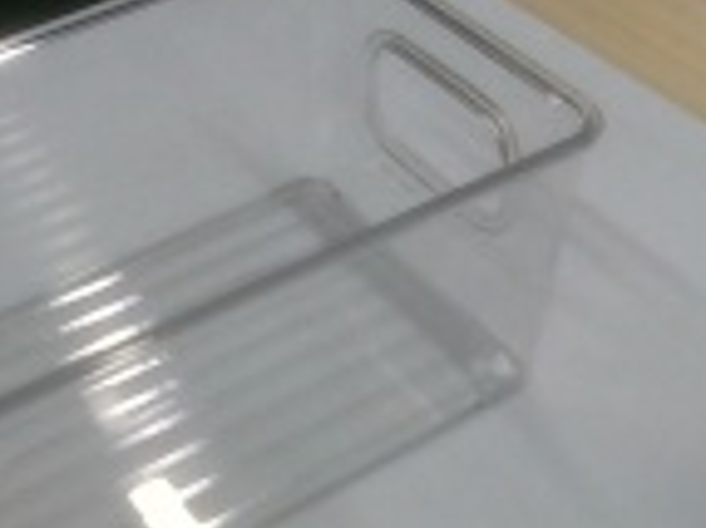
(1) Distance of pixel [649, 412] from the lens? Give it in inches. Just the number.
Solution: 10.3
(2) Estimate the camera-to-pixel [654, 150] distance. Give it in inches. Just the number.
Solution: 13.1
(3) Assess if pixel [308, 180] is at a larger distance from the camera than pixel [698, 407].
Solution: Yes
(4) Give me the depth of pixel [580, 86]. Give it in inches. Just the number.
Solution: 14.0
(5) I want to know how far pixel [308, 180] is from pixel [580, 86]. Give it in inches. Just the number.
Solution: 3.9
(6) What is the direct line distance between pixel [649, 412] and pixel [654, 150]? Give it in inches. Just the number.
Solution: 4.0
